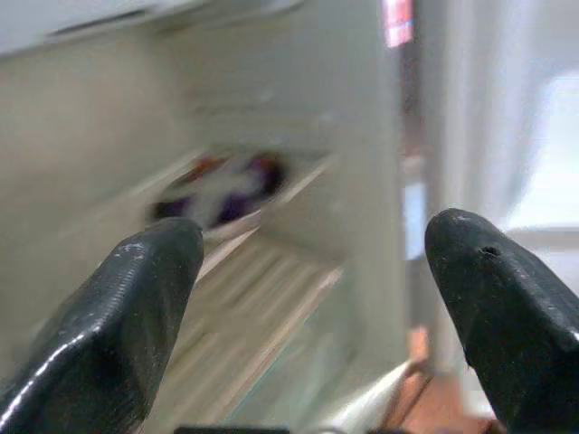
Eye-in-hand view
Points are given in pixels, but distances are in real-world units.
<question>What's the distance between point column 411, row 136 and point column 474, row 286?</question>
<answer>13.6 inches</answer>
<question>What's the distance between point column 250, row 228 and point column 432, row 200?</question>
<answer>8.6 inches</answer>
<question>What's the distance between point column 200, row 328 and point column 403, row 312?</question>
<answer>12.0 inches</answer>
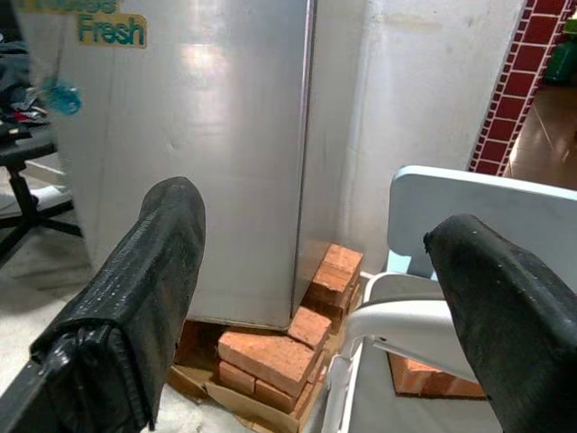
<question>What's the distance between point column 317, row 284 and point column 402, row 78?</question>
<answer>21.9 inches</answer>
<question>What's the distance between point column 372, row 211 and point column 142, row 293?</question>
<answer>41.0 inches</answer>
<question>What's the distance between point column 158, row 142 and point column 115, row 261?</question>
<answer>22.7 inches</answer>
